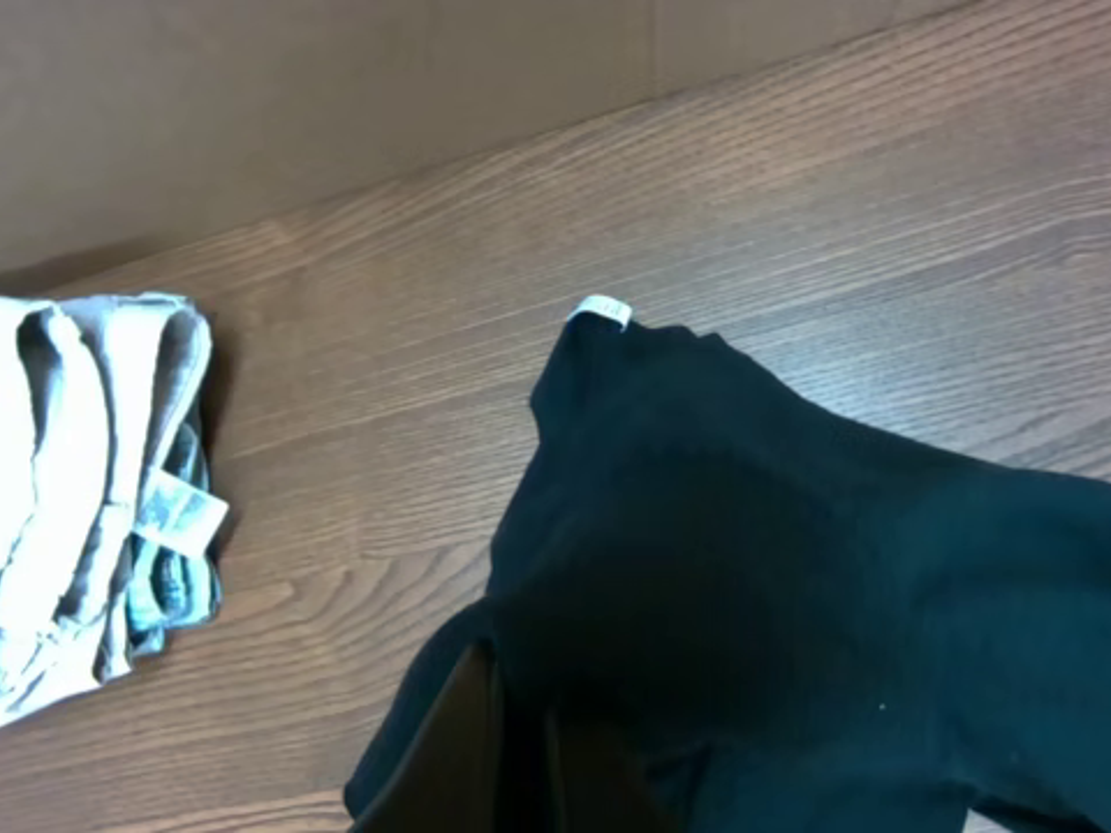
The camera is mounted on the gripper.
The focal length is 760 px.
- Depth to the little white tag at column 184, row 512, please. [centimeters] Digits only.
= 43.5
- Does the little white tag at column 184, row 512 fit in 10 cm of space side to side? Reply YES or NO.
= YES
